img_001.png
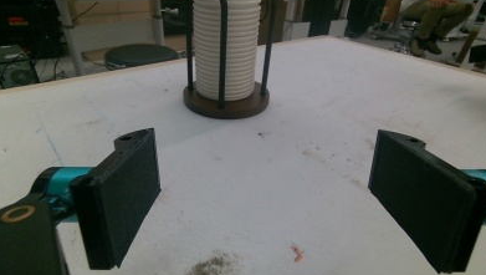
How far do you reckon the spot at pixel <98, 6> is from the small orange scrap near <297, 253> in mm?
1852 millimetres
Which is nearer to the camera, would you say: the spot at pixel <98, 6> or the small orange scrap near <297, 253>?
The small orange scrap near <297, 253>
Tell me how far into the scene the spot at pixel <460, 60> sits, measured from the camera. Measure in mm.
2778 millimetres
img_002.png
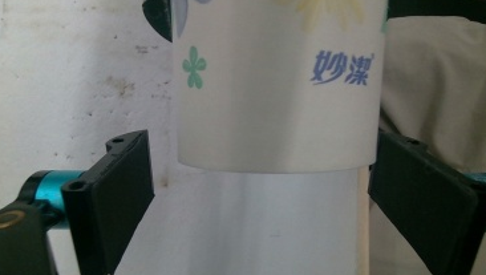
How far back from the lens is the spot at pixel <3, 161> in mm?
192 millimetres
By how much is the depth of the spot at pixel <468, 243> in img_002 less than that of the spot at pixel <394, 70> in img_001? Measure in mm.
436 millimetres
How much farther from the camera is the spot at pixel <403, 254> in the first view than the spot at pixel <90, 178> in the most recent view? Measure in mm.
100 millimetres
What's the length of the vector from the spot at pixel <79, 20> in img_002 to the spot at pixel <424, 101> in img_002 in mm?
374 millimetres
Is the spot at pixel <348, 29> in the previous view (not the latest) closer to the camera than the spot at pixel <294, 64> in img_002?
No
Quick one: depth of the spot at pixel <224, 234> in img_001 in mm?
174 millimetres
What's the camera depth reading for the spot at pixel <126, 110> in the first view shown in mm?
307 millimetres
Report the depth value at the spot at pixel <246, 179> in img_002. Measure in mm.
209 millimetres
